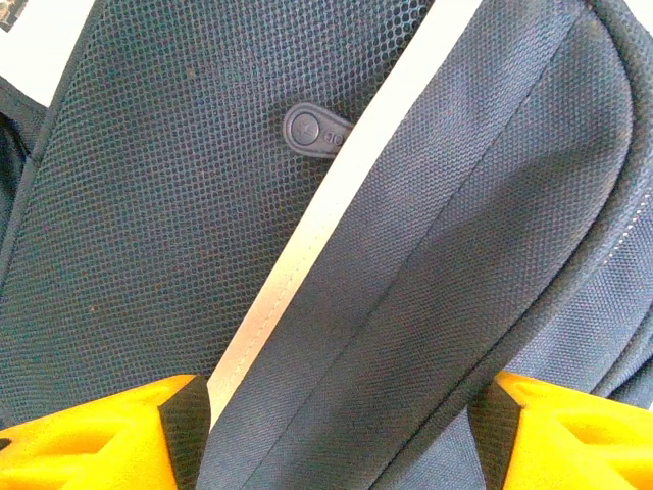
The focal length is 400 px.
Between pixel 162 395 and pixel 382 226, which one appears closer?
pixel 162 395

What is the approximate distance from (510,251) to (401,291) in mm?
29

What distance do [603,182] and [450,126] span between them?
0.113ft

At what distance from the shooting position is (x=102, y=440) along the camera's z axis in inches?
2.77

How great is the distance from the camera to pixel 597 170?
0.084 meters

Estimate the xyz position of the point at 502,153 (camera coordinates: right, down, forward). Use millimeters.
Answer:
(41, -22, 94)

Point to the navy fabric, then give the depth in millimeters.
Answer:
[430, 256], 102 millimeters

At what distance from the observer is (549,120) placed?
88 mm

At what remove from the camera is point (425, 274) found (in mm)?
103

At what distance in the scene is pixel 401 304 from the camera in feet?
0.345

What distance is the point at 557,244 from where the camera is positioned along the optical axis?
8.6 cm

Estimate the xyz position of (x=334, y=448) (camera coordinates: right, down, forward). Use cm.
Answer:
(0.1, 5.8, 11.3)

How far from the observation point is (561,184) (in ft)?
0.286

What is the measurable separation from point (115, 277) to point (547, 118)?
117 mm

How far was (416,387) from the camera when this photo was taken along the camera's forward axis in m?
0.103

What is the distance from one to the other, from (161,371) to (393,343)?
6.7 cm
